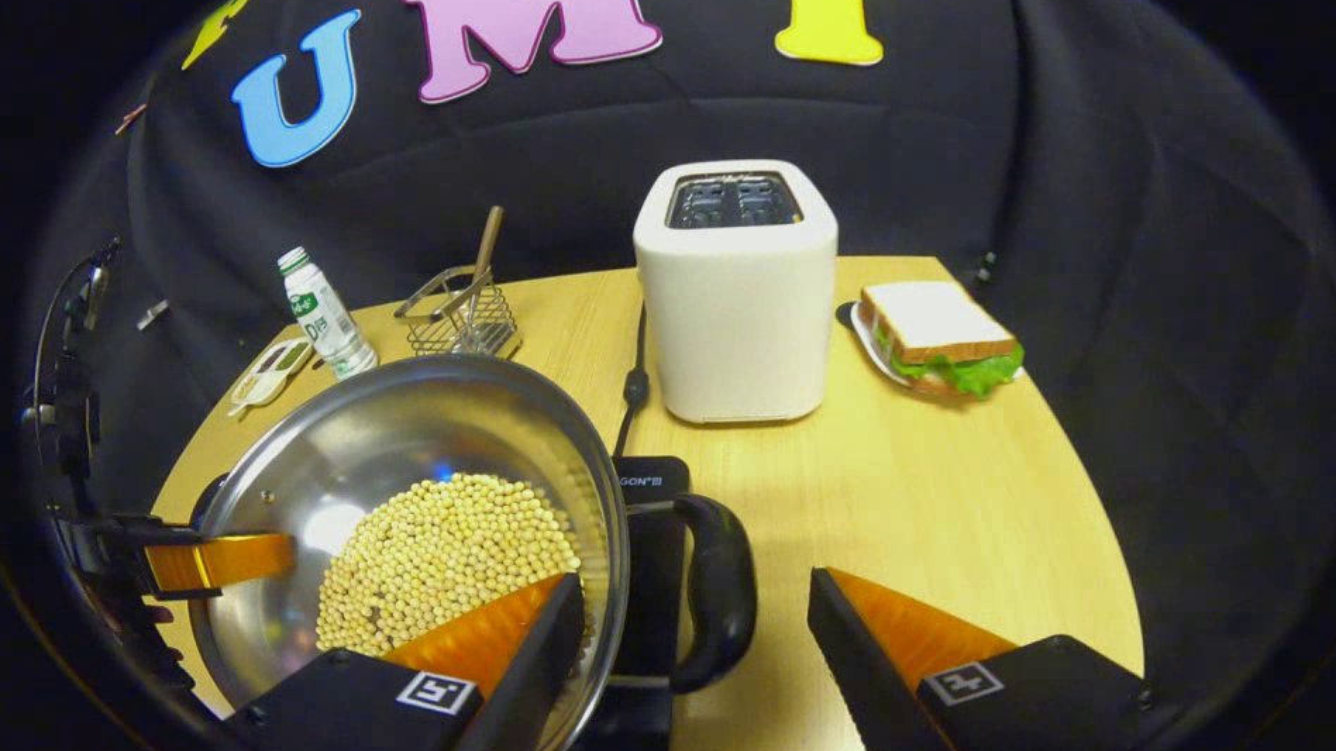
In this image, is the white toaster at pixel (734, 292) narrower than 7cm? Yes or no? No
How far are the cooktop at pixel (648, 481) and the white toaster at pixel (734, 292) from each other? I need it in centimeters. Roughly 13.6cm
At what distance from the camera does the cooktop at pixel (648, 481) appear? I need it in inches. Roughly 10.3in
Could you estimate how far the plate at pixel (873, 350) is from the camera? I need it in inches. Roughly 15.0in
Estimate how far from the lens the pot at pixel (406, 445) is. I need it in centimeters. Roughly 26.1cm
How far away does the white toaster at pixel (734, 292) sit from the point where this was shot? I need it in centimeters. Roughly 26.3cm
